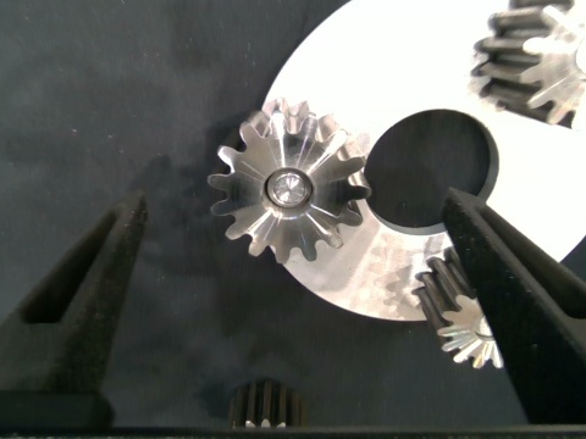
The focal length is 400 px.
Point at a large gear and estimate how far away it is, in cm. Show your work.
Location: (287, 187)
Opposite edges: (251, 236), (336, 125)
Span in the image = √((336 − 251)² + (236 − 125)²) = 140 px
Physical span ≈ 4.2 cm
Depth = focal length × physical span ÷ span in the image = 400 × 4.2 ÷ 140 = 12.0 cm
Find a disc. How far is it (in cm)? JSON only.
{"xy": [564, 183], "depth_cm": 14.9}
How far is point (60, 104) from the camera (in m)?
0.15
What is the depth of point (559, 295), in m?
0.09
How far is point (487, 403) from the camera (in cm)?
20.7
